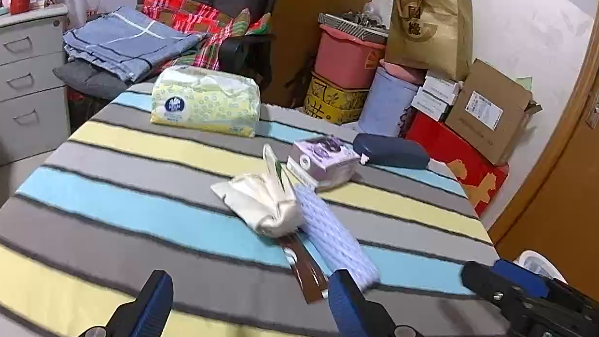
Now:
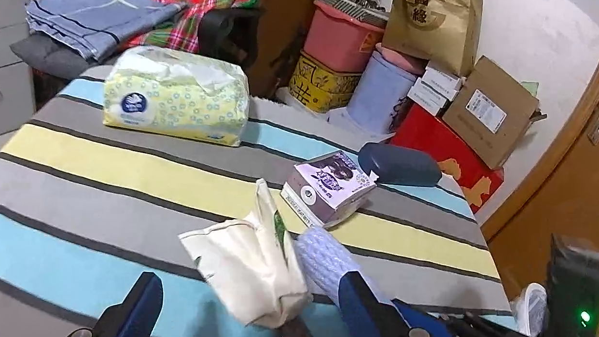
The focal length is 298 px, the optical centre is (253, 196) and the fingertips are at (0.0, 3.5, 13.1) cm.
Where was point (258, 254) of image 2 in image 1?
[266, 194]
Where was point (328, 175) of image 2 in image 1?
[320, 149]
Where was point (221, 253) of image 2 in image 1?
[240, 194]
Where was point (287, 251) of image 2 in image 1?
[285, 185]
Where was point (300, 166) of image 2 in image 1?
[299, 143]
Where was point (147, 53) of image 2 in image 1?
[181, 70]
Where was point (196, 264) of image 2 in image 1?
[223, 200]
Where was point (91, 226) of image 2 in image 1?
[146, 182]
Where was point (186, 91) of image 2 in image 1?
[213, 94]
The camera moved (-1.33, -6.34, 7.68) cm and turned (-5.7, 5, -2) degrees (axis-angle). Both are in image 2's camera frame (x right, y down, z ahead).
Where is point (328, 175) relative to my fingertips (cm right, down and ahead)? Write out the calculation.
Same point in image 1: (320, 149)
Lens distortion: small
With the camera's turn undone = (320, 149) rotated by (5.7, -5, 2) degrees = (296, 121)
Parallax in y = 121 - 175 = -54 px
Pixels from centre = 121 - 196 = -75 px
Depth = (focal length * move down - pixels from centre * move ahead) / parallax = (298 * (-6.34) - (-75) * 7.68) / (-54) = (-1889.32 - (-576)) / (-54) = -1313.32 / (-54) = 24.3 cm
Right of the camera ≈ 6.4 cm
Down from the camera ≈ -1.8 cm
From the fingertips = (right, down, depth) - fingertips = (6.4, -1.8, 24.3) - (0.0, 3.5, 13.1) = (6.4, -5.3, 11.2) cm
Between the fingers? no
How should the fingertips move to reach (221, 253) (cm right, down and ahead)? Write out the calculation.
Same point in image 1: (240, 194)
Lens distortion: small
With the camera's turn undone = (240, 194) rotated by (5.7, -5, 2) degrees = (214, 163)
Parallax in y = 163 - 253 = -90 px
Pixels from centre = 163 - 196 = -33 px
Depth = (focal length * move down - pixels from centre * move ahead) / parallax = (298 * (-6.34) - (-33) * 7.68) / (-90) = (-1889.32 - (-253.44)) / (-90) = -1635.88 / (-90) = 18.2 cm
Right of the camera = (x - centre x) * depth / focal length = (221 - 253) * 18.2 / 298 = -2.0 cm
Down from the camera = (y - centre y) * depth / focal length = (253 - 196) * 18.2 / 298 = 3.5 cm
From the fingertips = (right, down, depth) - fingertips = (-2.0, 3.5, 18.2) - (0.0, 3.5, 13.1) = (-2.0, 0.0, 5.1) cm
Between the fingers? no
